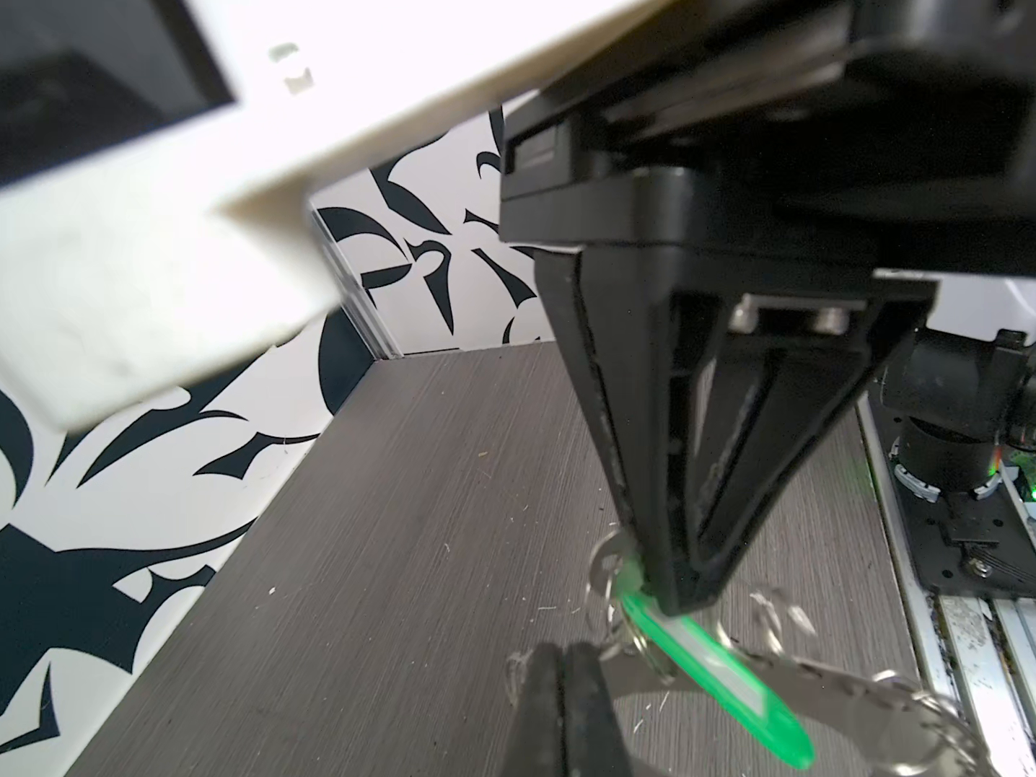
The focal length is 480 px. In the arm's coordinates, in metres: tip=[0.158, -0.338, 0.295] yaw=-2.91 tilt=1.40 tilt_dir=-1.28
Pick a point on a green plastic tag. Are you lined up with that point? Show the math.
Green plastic tag: at (684, 641)
Spot straight below the gripper: (556, 676)
Offset right in the picture ≈ 0.025 m
Offset up in the picture ≈ 0.013 m
Picture right, in the arm's axes = (cos(yaw), sin(yaw)) = (cos(-2.91), sin(-2.91)) = (-0.973, -0.230)
Picture up, in the arm's axes = (-sin(yaw), cos(yaw)) = (0.230, -0.973)
Move = offset right · picture right + offset up · picture up = 0.025 · (-0.973, -0.230) + 0.013 · (0.230, -0.973) = (-0.021, -0.018) m
New position = tip + move = (0.158, -0.338) + (-0.021, -0.018) = (0.137, -0.356) m
Distance to move = √((-0.021)² + (-0.018)²) = 0.028 m
Lined up (within 0.02 m)? 0.028 ≥ 0.02, so no
